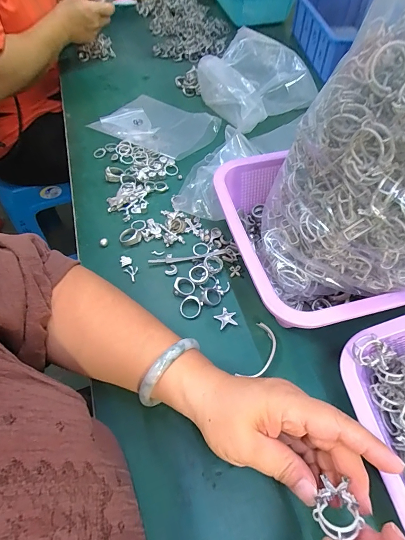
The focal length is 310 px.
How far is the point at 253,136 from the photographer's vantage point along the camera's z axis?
0.539 m

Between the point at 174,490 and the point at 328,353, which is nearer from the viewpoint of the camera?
the point at 174,490

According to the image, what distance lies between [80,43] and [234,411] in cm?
78.9

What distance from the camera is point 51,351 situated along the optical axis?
10.96 inches

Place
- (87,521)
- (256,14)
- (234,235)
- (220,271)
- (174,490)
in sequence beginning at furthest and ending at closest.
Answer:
(256,14) → (220,271) → (234,235) → (174,490) → (87,521)

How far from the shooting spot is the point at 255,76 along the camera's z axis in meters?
0.561

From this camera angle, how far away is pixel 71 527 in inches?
6.64

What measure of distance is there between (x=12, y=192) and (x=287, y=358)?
2.825ft

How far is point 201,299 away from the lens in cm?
35.1

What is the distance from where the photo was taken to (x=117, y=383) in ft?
0.928

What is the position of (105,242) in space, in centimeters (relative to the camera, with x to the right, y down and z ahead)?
(-12.4, -3.6, 40.1)

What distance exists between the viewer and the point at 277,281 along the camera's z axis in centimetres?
31.0

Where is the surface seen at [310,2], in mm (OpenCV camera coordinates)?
(252, -621, 726)

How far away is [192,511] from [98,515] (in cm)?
9.3

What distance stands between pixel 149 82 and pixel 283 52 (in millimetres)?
276

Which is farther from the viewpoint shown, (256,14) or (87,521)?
(256,14)

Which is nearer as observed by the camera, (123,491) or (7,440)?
(7,440)

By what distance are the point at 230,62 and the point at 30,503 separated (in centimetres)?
63.9

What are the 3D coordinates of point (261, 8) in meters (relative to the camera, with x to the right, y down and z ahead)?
(0.148, -0.660, 0.788)

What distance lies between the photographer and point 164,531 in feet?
0.803

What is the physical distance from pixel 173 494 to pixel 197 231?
0.284 metres

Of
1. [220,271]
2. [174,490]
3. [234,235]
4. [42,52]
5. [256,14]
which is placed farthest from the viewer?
[256,14]

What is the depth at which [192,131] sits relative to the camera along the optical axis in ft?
1.778
